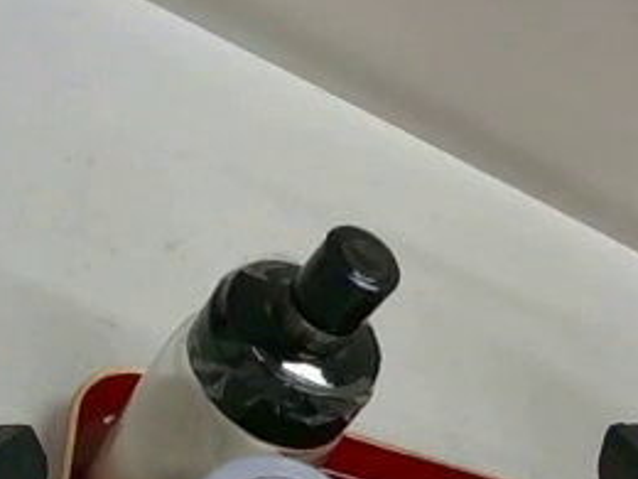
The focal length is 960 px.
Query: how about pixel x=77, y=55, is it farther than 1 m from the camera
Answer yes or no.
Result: no
